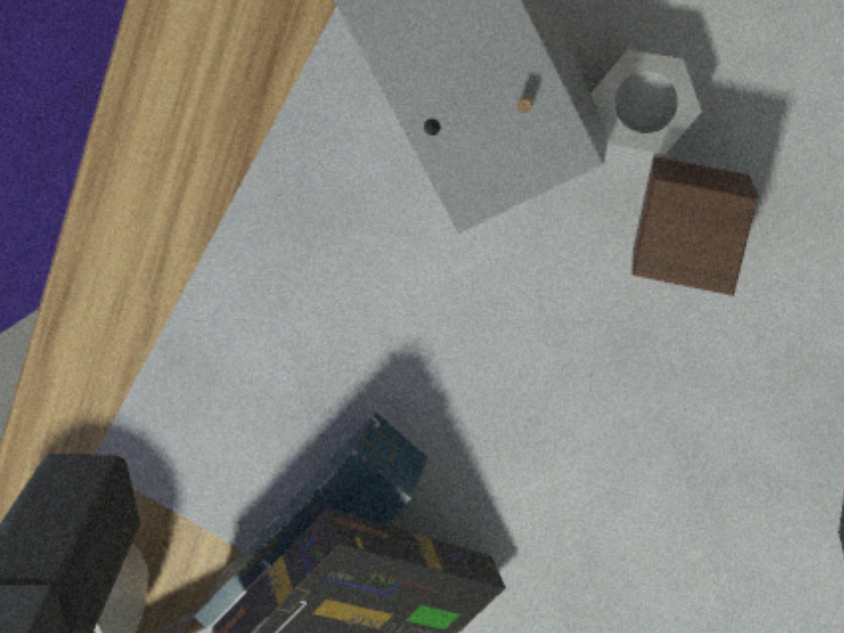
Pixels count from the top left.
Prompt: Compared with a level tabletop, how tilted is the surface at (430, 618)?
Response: 38 degrees

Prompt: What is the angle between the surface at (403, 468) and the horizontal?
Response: 90 degrees

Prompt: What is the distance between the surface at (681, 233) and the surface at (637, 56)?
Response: 3 in

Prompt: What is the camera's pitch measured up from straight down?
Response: 21 degrees

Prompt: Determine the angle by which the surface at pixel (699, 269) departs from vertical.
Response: 90 degrees

